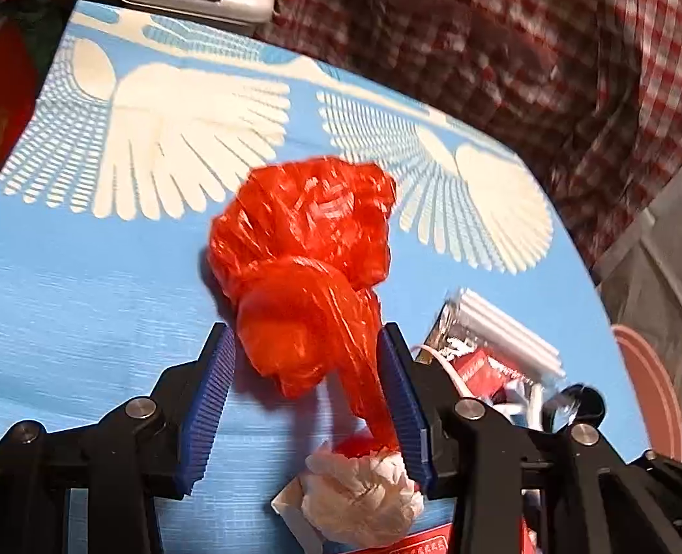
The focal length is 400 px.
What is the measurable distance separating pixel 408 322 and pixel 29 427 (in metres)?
0.201

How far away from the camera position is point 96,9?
0.203 m

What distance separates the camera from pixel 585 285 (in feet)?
1.107

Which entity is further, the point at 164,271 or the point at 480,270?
the point at 480,270

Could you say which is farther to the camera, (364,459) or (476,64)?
(476,64)

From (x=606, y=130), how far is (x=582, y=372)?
15.87 inches

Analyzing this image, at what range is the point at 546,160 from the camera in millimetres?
604

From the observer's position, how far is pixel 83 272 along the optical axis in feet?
0.515

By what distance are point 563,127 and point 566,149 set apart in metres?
0.036

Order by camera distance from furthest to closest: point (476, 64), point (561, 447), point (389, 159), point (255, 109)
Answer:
point (476, 64) → point (389, 159) → point (255, 109) → point (561, 447)

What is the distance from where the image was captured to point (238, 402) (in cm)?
16.2

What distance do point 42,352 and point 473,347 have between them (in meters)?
0.230

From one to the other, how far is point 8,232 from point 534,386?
12.31 inches

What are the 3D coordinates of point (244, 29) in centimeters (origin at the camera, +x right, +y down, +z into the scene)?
(-11.0, -28.7, 39.4)

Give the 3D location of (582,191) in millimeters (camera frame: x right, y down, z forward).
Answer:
(388, -124, 546)

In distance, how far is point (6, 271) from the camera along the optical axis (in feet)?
0.439

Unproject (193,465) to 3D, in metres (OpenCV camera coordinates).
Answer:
(-0.029, 0.039, 0.071)

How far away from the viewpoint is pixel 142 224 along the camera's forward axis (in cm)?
18.9

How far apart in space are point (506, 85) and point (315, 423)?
58.7cm

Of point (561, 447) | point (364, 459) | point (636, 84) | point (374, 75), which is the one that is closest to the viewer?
point (561, 447)

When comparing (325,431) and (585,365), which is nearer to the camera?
(325,431)

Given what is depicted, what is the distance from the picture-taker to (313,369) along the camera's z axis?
0.465 ft

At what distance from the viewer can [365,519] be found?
0.119m
